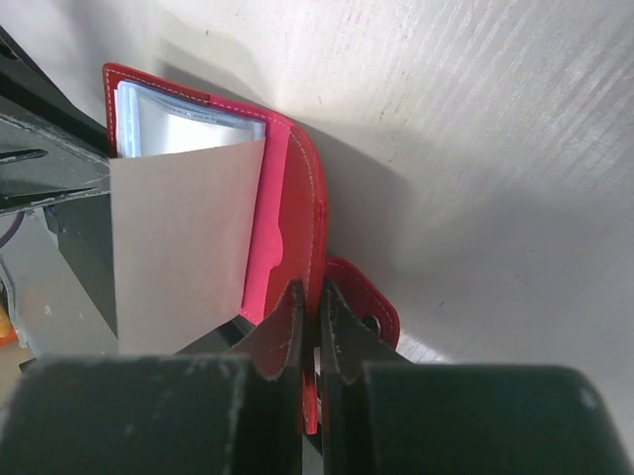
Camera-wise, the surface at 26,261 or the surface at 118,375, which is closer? The surface at 118,375.
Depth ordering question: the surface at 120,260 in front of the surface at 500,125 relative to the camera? no
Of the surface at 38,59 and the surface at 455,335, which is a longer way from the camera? The surface at 38,59 sits farther back.
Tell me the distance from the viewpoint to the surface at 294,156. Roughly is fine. 14 cm.
